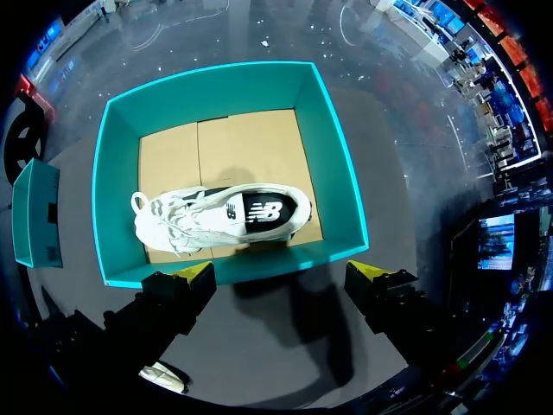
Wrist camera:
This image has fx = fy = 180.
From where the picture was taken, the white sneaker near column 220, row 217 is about 22 cm away.
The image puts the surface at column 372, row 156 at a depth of 40 cm.
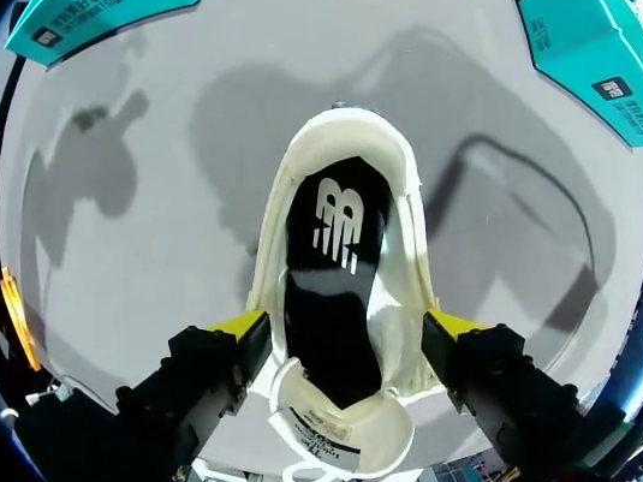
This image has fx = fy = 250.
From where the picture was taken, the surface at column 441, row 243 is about 21 cm away.
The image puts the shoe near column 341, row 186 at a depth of 15 cm.
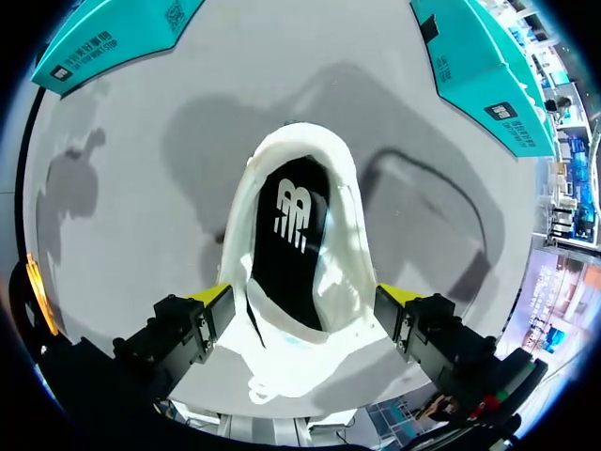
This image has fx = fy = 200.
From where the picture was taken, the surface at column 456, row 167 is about 23 cm away.
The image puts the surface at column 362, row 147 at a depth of 21 cm.
